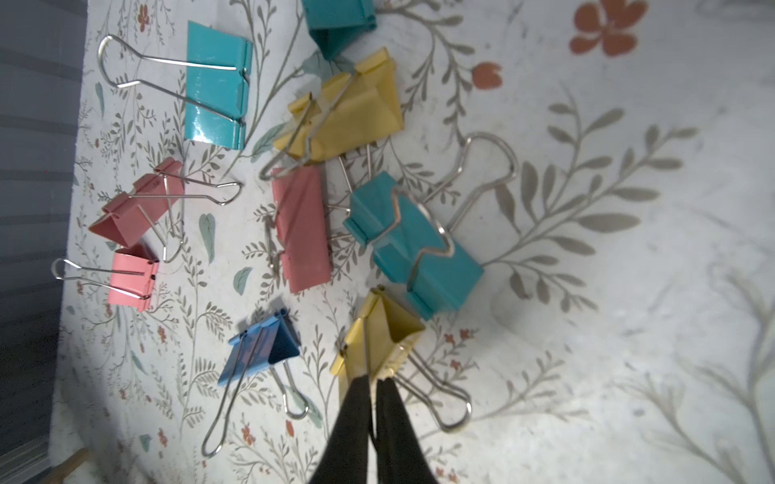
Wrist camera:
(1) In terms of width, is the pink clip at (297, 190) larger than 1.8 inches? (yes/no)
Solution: No.
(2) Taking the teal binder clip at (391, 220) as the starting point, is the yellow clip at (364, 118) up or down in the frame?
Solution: up
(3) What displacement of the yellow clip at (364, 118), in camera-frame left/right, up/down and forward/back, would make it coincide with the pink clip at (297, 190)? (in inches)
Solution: left: 1, then down: 1, then forward: 1
